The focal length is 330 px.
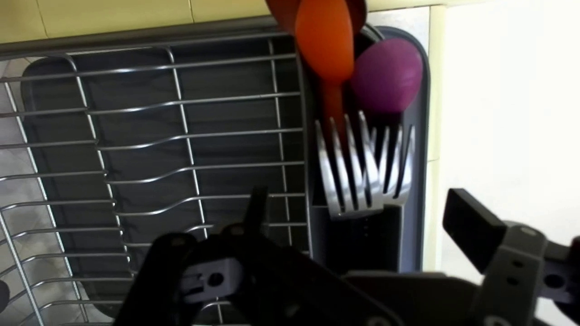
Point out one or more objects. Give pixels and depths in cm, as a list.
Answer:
- purple utensil (387, 74): 15.0 cm
- orange spoon (326, 43): 14.8 cm

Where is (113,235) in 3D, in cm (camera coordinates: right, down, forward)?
(-18.8, 7.5, 34.9)

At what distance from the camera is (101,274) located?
1.207 feet

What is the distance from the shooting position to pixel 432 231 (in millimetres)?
369

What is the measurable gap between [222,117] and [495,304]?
0.856 feet

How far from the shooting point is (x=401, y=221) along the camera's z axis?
187 mm

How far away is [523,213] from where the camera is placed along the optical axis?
13.93 inches

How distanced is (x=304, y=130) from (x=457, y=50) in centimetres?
21.3

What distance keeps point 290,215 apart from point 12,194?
0.285 metres

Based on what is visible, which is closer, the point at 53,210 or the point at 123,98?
the point at 123,98

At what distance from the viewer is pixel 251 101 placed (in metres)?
0.291

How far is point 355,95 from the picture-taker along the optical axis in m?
0.173

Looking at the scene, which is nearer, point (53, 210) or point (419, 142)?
point (419, 142)

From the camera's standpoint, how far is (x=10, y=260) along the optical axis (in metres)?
0.337

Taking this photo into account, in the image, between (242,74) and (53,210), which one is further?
(53,210)

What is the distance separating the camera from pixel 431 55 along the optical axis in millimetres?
306

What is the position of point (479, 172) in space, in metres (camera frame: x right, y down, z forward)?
(0.194, 0.009, 0.344)

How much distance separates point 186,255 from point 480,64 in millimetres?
319
